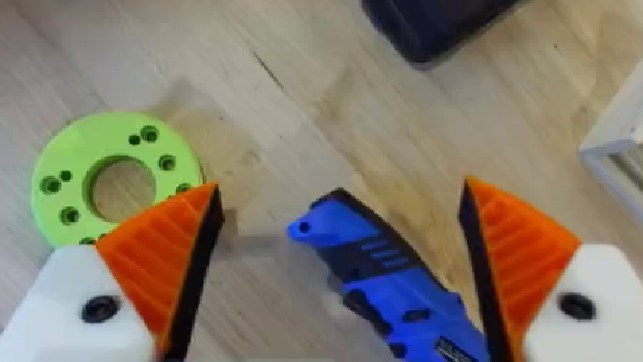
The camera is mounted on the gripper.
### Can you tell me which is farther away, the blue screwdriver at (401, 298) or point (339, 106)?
Point (339, 106)

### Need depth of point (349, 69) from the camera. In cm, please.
Around 33.5 centimeters

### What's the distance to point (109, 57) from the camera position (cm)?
Around 29.9 centimeters

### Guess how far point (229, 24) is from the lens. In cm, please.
Around 31.8 centimeters

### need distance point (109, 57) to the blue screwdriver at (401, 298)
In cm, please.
Around 22.6 centimeters

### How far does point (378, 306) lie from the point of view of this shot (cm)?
Around 28.7 centimeters

